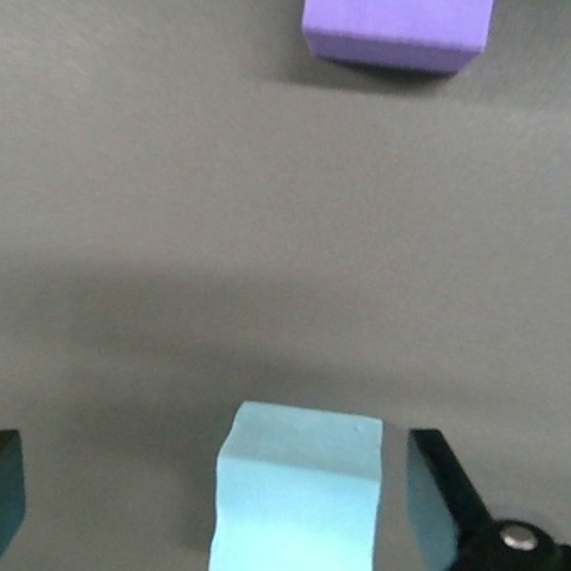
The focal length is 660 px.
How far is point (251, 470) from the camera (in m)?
0.224
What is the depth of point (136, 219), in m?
0.297
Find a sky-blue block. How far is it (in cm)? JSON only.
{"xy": [299, 471], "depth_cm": 22.1}
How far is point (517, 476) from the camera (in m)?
0.278
